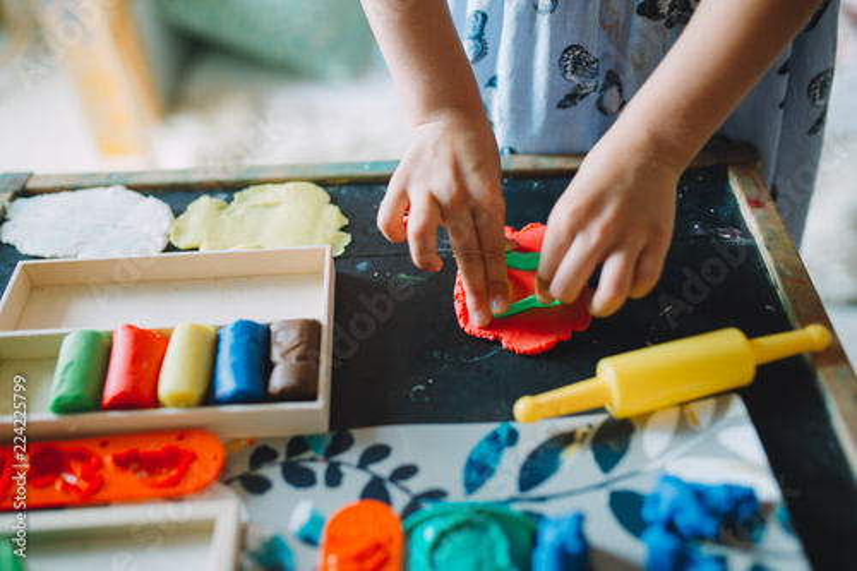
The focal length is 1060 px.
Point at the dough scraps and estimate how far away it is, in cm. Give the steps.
Location: (263, 220)
Opposite edges: (173, 225), (347, 218)
Size in pixels = sqrt((347 - 173)^2 + (225 - 218)^2) = 174 px
Real size: about 11.0 cm
Depth = focal length * real size / size in pixels = 1060 * 11.0 / 174 = 67.0 cm
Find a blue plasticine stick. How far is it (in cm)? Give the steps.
Location: (242, 364)
Opposite edges: (235, 402), (249, 321)
Size in pixels = sqrt((249 - 235)^2 + (402 - 321)^2) = 82 px
Real size: about 4.3 cm
Depth = focal length * real size / size in pixels = 1060 * 4.3 / 82 = 55.6 cm
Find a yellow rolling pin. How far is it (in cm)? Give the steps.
Location: (672, 374)
Opposite edges: (515, 412), (827, 333)
Size in pixels = sqrt((827 - 515)^2 + (412 - 333)^2) = 322 px
Real size: about 16.5 cm
Depth = focal length * real size / size in pixels = 1060 * 16.5 / 322 = 54.3 cm
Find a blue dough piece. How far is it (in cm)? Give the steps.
Location: (698, 506)
Opposite edges: (643, 506), (758, 506)
Size in pixels = 758 - 643 = 115 px
Real size: about 5.5 cm
Depth = focal length * real size / size in pixels = 1060 * 5.5 / 115 = 50.7 cm
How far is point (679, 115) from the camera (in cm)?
56.8
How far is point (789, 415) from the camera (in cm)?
54.8
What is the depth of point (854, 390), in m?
0.545
